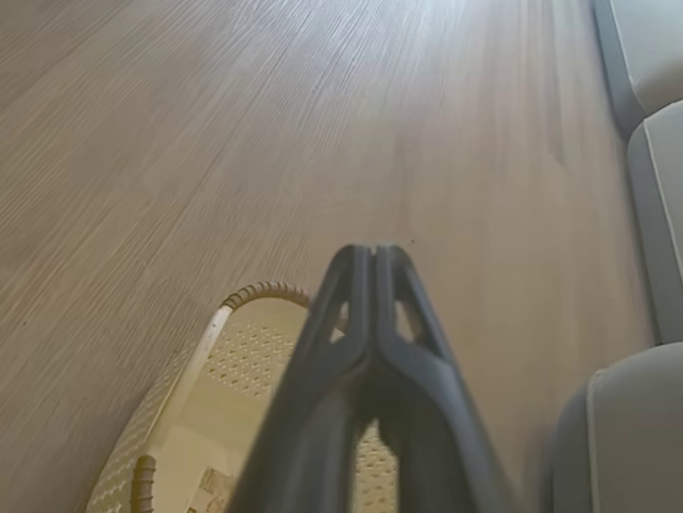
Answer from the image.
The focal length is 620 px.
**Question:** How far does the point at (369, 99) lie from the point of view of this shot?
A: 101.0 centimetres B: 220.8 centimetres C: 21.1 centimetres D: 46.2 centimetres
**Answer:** A

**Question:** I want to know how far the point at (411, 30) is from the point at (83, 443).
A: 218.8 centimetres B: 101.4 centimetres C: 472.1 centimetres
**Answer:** B

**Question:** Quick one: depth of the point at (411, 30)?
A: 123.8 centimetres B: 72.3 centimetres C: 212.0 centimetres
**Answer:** A

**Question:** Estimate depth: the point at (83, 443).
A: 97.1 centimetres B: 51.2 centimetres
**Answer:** B

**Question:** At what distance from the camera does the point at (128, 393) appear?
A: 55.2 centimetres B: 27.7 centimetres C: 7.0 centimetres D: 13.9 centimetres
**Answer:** A

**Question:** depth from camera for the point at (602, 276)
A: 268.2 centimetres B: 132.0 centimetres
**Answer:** B

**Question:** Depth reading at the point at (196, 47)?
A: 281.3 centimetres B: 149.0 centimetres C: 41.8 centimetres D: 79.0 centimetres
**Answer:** D

